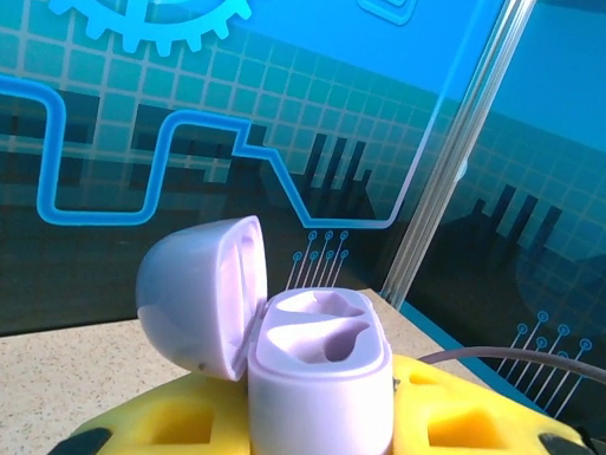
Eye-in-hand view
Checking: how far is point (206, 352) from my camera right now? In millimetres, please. approx. 64mm
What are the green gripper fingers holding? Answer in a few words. The fingers are yellow, holding an earbud case.
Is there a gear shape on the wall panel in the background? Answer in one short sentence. Yes, part of a blue gear shape is visible at the top.
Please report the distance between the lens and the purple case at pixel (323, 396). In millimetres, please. approx. 55mm
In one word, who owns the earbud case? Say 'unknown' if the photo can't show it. Unknown
